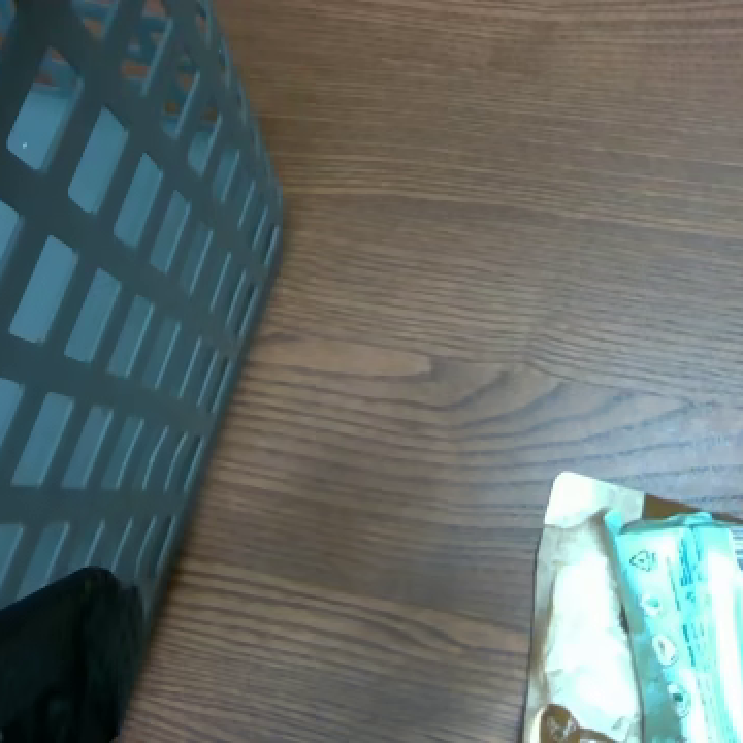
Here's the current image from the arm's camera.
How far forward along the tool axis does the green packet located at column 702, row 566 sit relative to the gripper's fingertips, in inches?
roughly 5.9 in
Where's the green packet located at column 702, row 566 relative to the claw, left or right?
right
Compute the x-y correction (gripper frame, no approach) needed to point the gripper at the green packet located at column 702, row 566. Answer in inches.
4.2 in right / 5.0 in down
